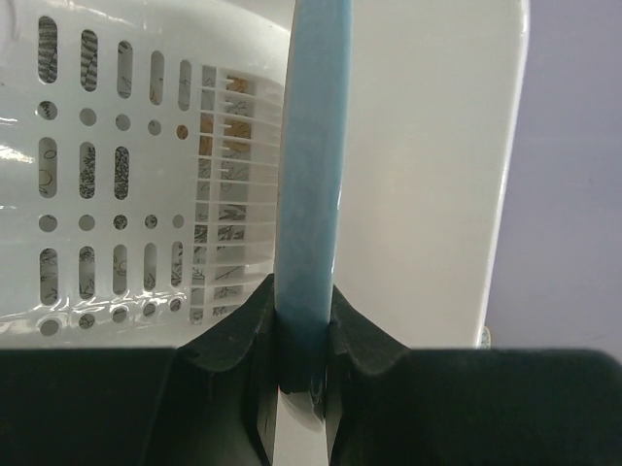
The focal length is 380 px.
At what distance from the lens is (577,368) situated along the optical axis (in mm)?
33

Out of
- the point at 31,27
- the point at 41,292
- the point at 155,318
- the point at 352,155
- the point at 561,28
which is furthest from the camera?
the point at 561,28

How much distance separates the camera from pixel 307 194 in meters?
0.094

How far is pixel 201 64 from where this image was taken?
241 millimetres

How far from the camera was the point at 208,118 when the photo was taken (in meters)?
0.250

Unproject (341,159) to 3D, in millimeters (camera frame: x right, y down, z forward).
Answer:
(9, -19, 94)

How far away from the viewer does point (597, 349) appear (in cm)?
59.9

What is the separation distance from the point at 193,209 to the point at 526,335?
657 millimetres

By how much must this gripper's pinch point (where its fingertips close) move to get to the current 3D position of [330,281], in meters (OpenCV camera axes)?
(0.009, -0.006, -0.049)

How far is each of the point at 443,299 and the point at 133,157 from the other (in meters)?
0.225

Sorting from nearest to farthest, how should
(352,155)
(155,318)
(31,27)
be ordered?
(31,27), (155,318), (352,155)

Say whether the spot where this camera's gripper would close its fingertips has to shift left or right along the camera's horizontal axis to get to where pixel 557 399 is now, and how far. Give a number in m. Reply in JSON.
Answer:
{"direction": "right", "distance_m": 0.022}

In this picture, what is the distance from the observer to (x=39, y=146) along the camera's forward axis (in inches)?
7.45

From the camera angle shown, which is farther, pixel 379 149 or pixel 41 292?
pixel 379 149

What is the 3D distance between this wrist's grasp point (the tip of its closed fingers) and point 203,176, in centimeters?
13.7

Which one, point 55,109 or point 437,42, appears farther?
point 437,42

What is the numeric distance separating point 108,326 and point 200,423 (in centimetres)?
21.5

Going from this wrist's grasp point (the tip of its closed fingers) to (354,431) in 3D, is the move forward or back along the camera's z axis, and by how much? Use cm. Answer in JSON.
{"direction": "back", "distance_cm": 9.0}

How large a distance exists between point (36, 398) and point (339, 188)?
7.6 centimetres

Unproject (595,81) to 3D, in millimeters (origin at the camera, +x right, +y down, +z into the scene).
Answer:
(412, -219, 531)

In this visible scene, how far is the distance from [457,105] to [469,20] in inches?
1.99

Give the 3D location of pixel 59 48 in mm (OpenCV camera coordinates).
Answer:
(-122, -94, 188)

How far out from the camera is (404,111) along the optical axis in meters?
0.282

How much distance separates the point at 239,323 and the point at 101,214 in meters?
0.161

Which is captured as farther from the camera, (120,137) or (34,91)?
(120,137)

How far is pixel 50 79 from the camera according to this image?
18.8cm

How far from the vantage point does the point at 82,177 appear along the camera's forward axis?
0.675ft
